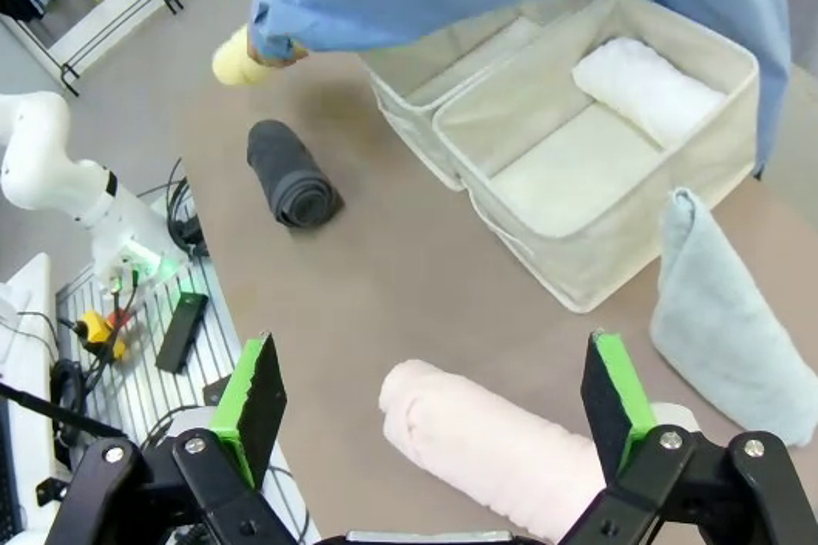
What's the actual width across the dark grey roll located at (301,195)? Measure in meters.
0.077 meters
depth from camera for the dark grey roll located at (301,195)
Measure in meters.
0.690 meters
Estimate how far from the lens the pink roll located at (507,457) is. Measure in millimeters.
417 millimeters
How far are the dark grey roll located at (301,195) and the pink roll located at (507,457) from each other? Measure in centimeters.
40.9 centimeters
